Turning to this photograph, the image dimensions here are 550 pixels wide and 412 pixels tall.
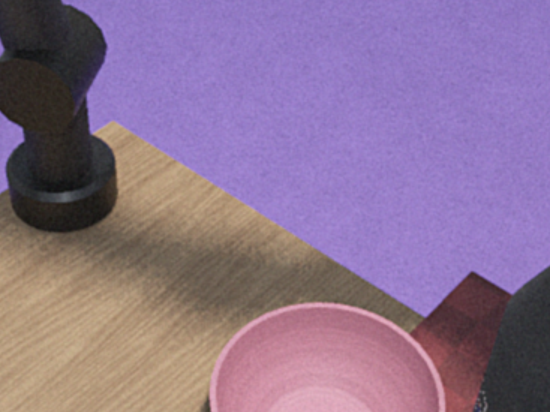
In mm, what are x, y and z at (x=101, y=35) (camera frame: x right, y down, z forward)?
(-105, -103, 634)

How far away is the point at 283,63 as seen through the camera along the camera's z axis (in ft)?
6.830

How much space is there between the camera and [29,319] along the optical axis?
627mm

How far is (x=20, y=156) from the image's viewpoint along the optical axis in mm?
678

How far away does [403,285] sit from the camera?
1679mm

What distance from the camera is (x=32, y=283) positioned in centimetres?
64.8

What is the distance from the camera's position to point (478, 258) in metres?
1.730

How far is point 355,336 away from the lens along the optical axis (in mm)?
593

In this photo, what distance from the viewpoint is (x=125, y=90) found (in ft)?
6.551
